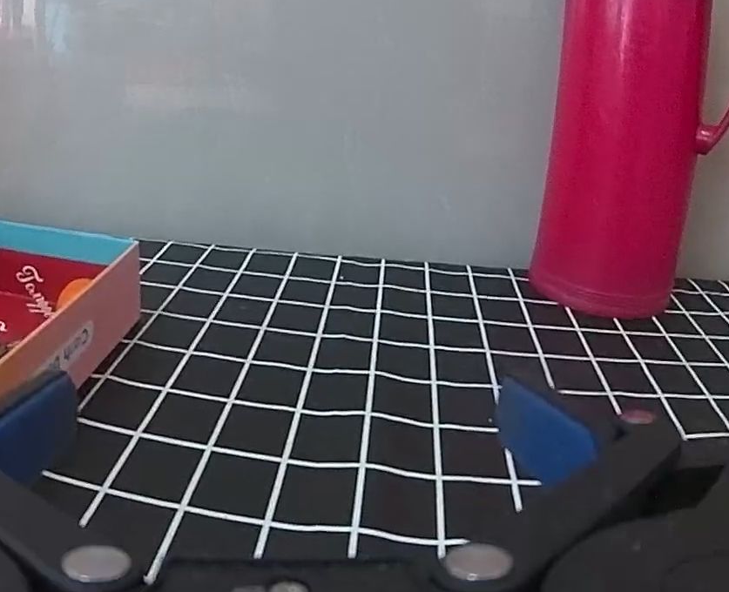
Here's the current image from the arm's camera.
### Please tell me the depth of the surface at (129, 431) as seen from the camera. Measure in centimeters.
About 31.9 centimeters.

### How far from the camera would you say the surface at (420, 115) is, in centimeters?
About 56.4 centimeters.

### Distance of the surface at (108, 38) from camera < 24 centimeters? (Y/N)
N.

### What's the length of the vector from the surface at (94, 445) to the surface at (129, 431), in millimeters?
About 22 millimeters.

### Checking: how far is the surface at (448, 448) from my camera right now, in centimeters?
About 33.6 centimeters.

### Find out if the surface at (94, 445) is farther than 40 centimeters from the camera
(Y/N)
N.

